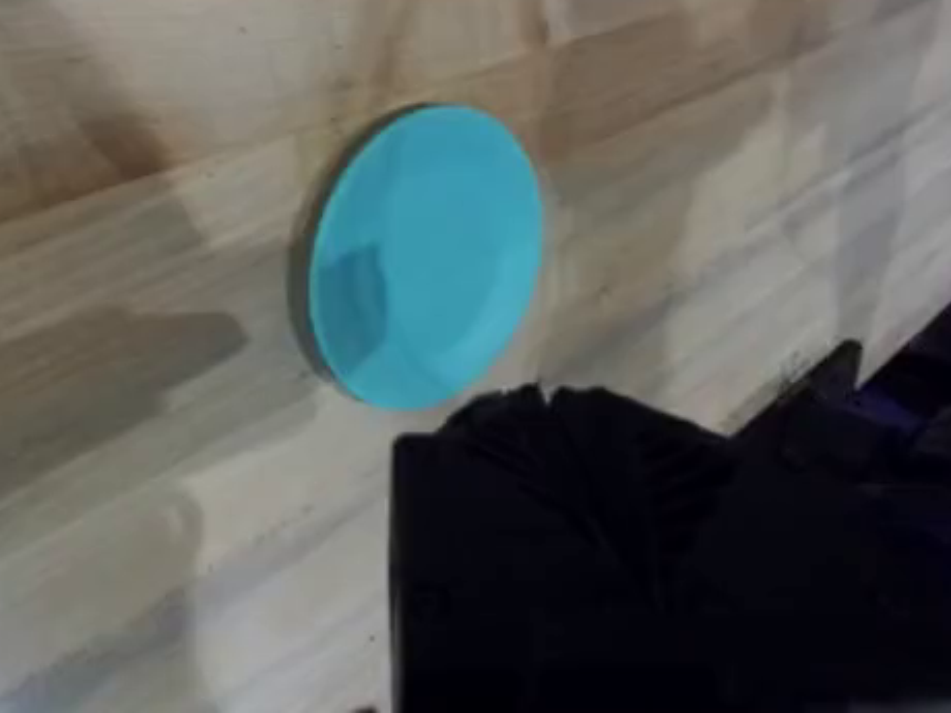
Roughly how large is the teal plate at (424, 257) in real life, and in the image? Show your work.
Actual size ~ 11.5 cm
Edges: (339, 388), (499, 122)
Size in the image = sqrt((499 - 339)**2 + (388 - 122)**2) = 310 px
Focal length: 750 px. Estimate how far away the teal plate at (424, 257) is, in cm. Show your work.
Depth = focal length * actual size / size in the image = 750 * 11.5 / 310 = 27.8 cm
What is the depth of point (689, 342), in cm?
44.1
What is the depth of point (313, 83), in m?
0.24
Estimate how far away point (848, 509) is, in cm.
14.4
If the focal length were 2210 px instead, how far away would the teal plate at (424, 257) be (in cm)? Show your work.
Depth = focal length * actual size / size in the image = 2210 * 11.5 / 310 = 82.0 cm
